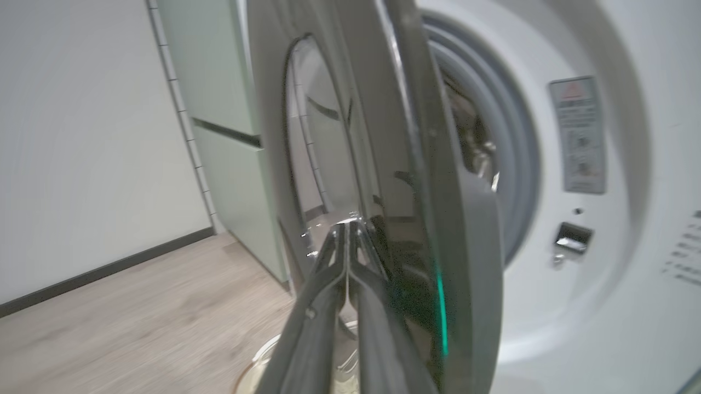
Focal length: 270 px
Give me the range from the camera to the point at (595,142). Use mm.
171 mm

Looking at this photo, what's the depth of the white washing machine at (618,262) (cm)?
18.1 cm

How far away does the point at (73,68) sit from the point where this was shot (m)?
0.741 m

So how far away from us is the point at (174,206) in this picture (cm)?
104.9 cm

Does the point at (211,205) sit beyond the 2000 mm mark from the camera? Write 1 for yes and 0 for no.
0

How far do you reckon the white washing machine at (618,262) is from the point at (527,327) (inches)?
4.2 in

